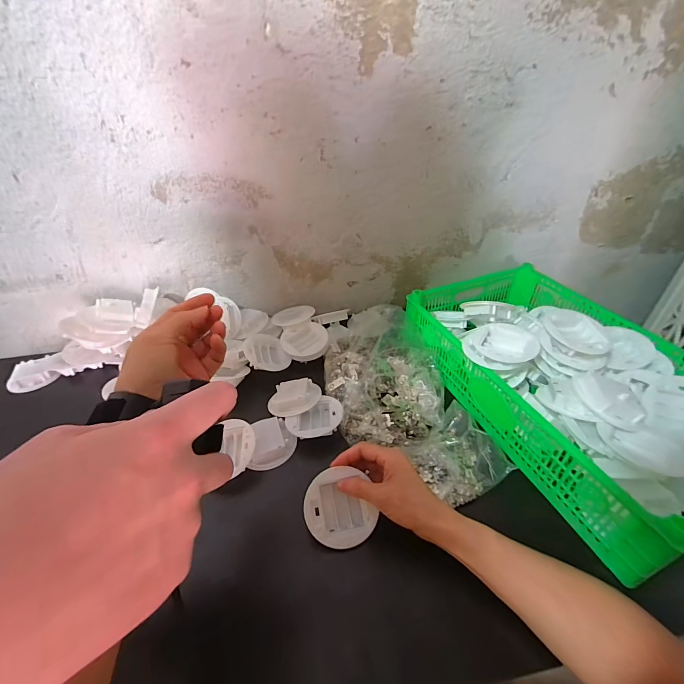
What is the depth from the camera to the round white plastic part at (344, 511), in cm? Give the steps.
Opposite edges: (341, 465), (341, 550)
Actual span parallel to the image plane ≈ 10.1 cm
Span in pixels = 550 − 465 = 85 px
Focal length ≈ 350 px
Distance from the camera = focal length × actual span ÷ span in pixels = 350 × 10.1 ÷ 85 = 41.6 cm
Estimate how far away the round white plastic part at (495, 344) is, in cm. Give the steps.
Opposite edges: (462, 347), (540, 347)
Actual span parallel to the image plane ≈ 11.5 cm
Span in pixels = 540 − 462 = 78 px
Distance from the camera = focal length × actual span ÷ span in pixels = 350 × 11.5 ÷ 78 = 51.6 cm
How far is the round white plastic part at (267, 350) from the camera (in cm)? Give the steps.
Opposite edges: (245, 357), (290, 357)
Actual span parallel to the image plane ≈ 8.2 cm
Span in pixels = 290 − 245 = 45 px
Distance from the camera = focal length × actual span ÷ span in pixels = 350 × 8.2 ÷ 45 = 63.8 cm
